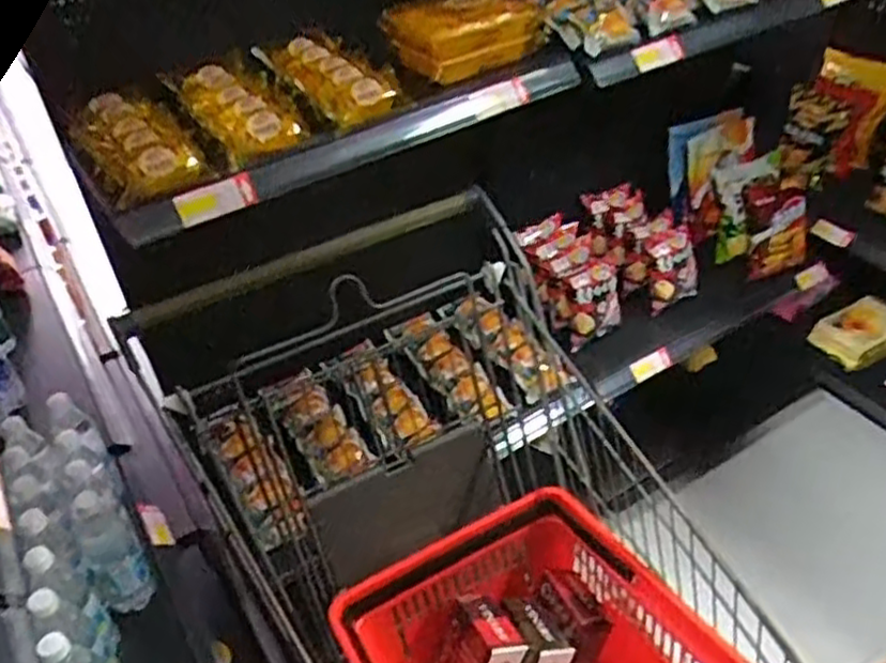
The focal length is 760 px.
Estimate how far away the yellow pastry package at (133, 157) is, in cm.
89.8
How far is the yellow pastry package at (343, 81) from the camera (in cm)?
99.7
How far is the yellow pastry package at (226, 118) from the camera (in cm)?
94.9
